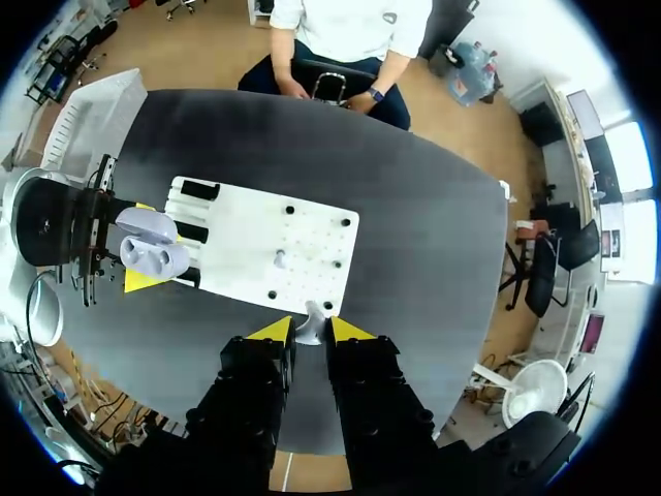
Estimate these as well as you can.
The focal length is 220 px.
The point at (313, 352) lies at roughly 31 cm from the camera.
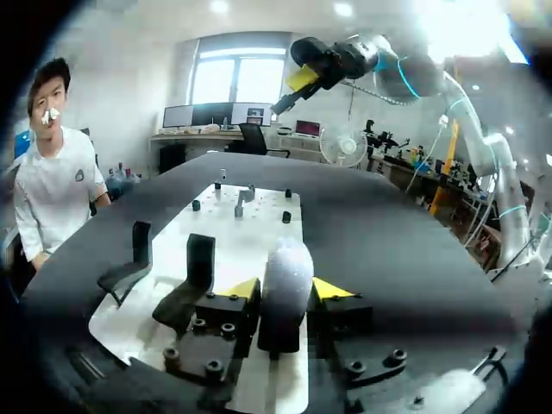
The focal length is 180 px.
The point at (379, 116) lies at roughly 230 cm from the camera.
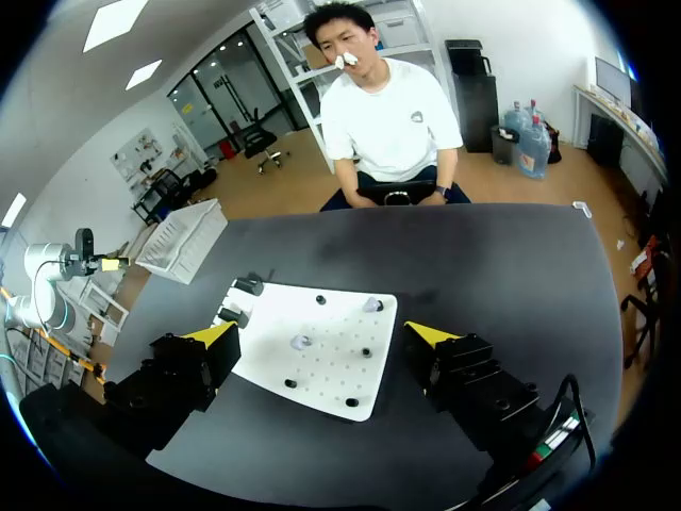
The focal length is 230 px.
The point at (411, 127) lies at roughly 68 cm from the camera.
